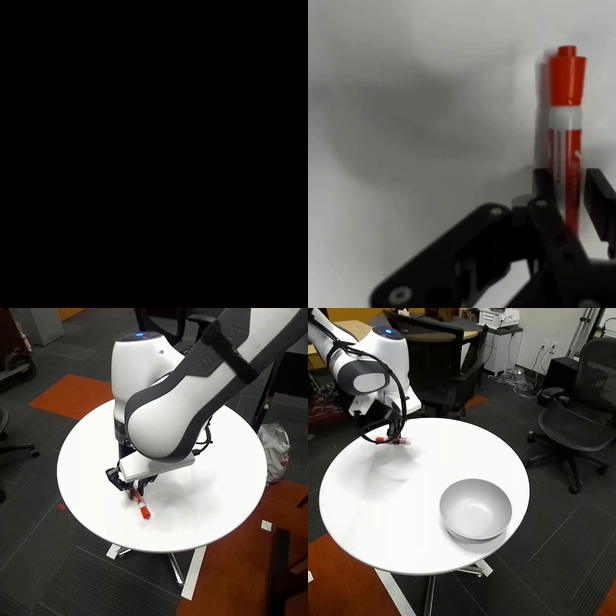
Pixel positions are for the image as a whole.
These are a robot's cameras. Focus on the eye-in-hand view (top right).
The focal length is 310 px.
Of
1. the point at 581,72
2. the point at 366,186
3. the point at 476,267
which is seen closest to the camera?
the point at 476,267

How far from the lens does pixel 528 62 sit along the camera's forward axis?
0.15 m

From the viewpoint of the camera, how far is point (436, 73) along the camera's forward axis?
15.5 cm

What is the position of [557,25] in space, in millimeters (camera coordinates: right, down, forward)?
(47, -64, 151)

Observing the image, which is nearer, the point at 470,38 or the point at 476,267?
the point at 476,267

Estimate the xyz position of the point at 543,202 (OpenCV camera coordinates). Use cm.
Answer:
(3.3, 2.0, 12.3)

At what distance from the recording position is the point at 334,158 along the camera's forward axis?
6.45 inches

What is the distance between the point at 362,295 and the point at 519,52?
15.6 cm

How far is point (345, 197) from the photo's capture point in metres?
0.17

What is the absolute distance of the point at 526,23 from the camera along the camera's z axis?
0.15 meters

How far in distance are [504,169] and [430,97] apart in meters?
0.05

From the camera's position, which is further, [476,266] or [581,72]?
[581,72]

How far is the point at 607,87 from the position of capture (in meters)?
0.16

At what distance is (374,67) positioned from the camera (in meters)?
0.15

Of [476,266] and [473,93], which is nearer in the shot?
[476,266]

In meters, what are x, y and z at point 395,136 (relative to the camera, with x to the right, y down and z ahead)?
(-0.032, -0.009, 0.162)

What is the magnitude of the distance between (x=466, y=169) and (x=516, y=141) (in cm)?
3.0

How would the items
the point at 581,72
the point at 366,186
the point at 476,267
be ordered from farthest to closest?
1. the point at 366,186
2. the point at 581,72
3. the point at 476,267

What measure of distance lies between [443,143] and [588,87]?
8.2cm

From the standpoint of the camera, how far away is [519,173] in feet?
0.55

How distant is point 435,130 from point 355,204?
2.19 inches

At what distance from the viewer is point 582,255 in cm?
8.5

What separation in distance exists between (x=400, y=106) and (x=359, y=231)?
0.07m
